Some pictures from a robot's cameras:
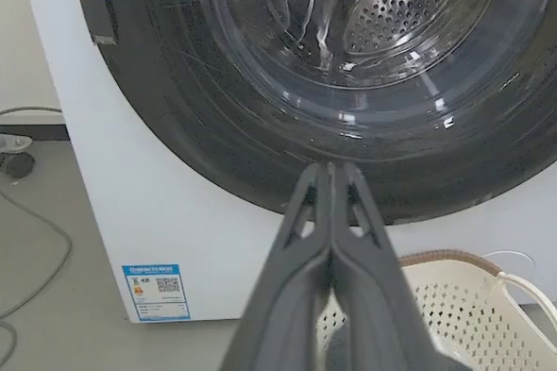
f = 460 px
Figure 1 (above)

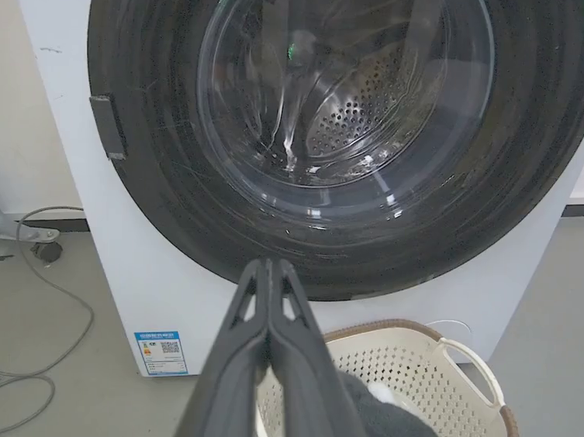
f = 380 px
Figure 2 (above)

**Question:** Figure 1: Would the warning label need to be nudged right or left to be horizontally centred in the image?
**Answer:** Right.

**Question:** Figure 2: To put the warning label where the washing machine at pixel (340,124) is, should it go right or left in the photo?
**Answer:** Right.

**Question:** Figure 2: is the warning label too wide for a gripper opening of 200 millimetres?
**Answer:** No.

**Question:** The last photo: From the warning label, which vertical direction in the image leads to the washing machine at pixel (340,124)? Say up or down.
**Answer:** Up.

